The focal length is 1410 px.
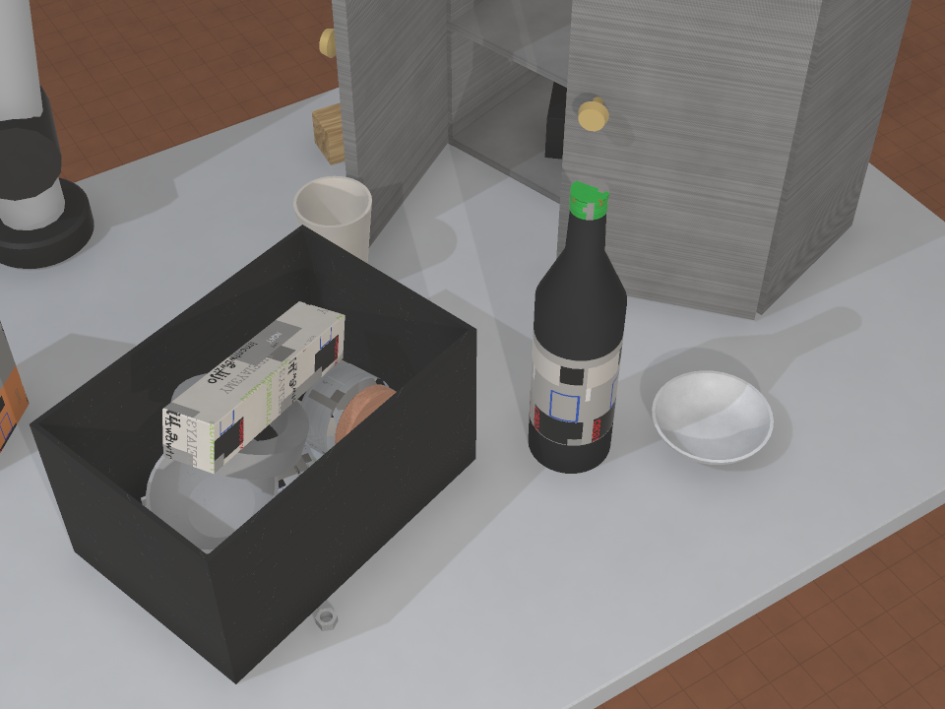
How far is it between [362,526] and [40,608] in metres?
0.28

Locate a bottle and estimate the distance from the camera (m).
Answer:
(577, 342), 1.144 m

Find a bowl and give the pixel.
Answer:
(712, 417)

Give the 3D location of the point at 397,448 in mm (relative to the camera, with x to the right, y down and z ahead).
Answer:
(-61, 77, 1148)

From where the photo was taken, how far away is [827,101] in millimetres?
1254

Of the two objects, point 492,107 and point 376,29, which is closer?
point 376,29

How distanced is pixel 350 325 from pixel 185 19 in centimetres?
214.9

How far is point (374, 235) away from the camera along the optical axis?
4.831 ft

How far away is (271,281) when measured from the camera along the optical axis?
1.24 m

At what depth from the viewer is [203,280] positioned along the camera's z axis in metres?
1.44

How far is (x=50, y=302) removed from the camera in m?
1.42

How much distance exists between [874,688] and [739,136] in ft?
3.67

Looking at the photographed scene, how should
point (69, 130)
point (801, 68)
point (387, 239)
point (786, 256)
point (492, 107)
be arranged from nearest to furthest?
1. point (801, 68)
2. point (786, 256)
3. point (387, 239)
4. point (492, 107)
5. point (69, 130)

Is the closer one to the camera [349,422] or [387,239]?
[349,422]

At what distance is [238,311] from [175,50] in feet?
6.80

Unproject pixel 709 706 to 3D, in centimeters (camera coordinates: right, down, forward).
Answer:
(34.3, 50.9, 203.9)

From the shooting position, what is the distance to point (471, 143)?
5.168 ft

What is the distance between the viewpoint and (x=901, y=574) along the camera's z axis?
2195mm

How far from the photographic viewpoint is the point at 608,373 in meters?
1.19
